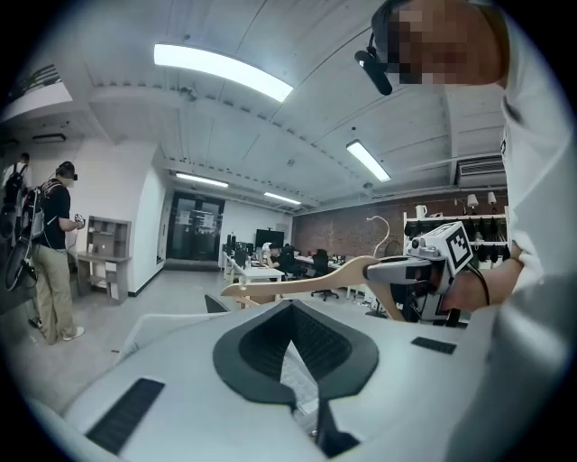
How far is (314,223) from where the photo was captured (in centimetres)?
508.3

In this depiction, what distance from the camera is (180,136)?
1753 mm

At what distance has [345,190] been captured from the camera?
12.394ft

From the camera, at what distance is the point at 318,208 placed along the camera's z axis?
4932 millimetres

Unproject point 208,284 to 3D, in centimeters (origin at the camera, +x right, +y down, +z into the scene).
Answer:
(-205.9, 136.1, 311.9)

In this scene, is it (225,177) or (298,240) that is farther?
(298,240)

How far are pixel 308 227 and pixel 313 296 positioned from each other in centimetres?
275.1

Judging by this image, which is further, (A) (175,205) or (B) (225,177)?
(A) (175,205)

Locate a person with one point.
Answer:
[50, 244]

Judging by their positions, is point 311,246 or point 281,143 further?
point 311,246

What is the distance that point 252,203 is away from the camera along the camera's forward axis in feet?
16.312

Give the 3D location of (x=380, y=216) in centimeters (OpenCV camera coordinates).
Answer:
(243.5, -42.6, 316.3)

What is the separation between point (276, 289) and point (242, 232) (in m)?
5.228

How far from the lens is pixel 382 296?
0.189m

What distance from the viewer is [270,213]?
18.777ft

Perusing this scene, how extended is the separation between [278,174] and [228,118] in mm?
1905

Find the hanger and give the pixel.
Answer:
(306, 284)

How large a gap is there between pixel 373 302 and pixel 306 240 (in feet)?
10.834

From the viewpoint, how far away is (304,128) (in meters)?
1.731
